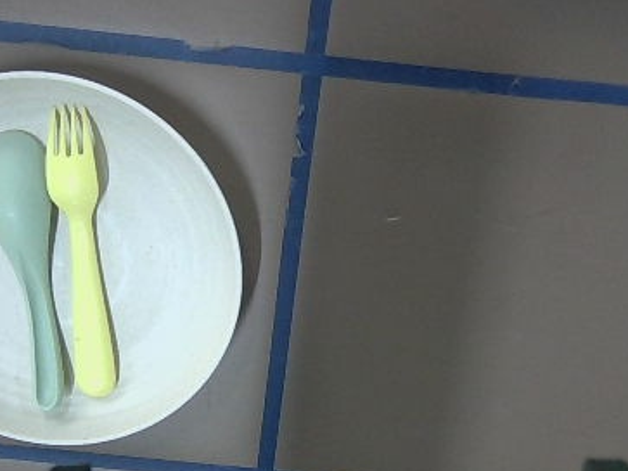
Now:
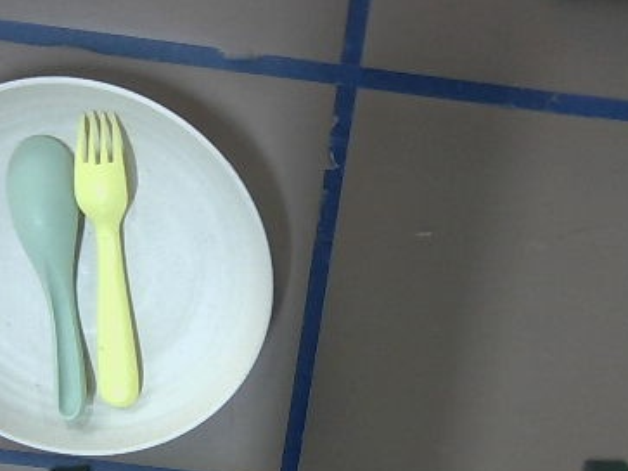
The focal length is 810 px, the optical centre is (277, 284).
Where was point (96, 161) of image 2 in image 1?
[66, 154]
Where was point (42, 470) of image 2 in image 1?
[27, 464]
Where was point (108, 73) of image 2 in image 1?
[77, 67]
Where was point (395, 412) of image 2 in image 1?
[370, 398]
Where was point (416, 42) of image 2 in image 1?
[377, 30]
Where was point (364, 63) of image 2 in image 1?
[328, 51]
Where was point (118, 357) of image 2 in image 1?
[94, 347]
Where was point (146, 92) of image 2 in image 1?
[114, 85]
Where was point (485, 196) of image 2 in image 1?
[451, 181]
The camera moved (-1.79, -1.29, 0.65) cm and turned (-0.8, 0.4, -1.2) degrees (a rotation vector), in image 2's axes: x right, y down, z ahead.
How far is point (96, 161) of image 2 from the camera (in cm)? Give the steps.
Same point in image 1: (66, 154)
Lens distortion: small
Corrected for the turn = (66, 154) rotated by (0.8, -0.4, 1.2) degrees = (62, 138)
Disparity in x = 62 - 96 = -34 px
Pixels from centre = 62 - 277 = -215 px
Depth = (focal length * move right - pixels from centre * move ahead) / disparity = (810 * (-1.79) - (-215) * 0.65) / (-34) = (-1449.9 - (-139.75)) / (-34) = -1310.15 / (-34) = 38.5 cm
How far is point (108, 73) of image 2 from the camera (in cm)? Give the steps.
Same point in image 1: (77, 67)
Lens distortion: small
Corrected for the turn = (77, 67) rotated by (0.8, -0.4, 1.2) degrees = (75, 50)
Disparity in x = 75 - 108 = -33 px
Pixels from centre = 75 - 277 = -202 px
Depth = (focal length * move right - pixels from centre * move ahead) / disparity = (810 * (-1.79) - (-202) * 0.65) / (-33) = (-1449.9 - (-131.3)) / (-33) = -1318.6 / (-33) = 40.0 cm
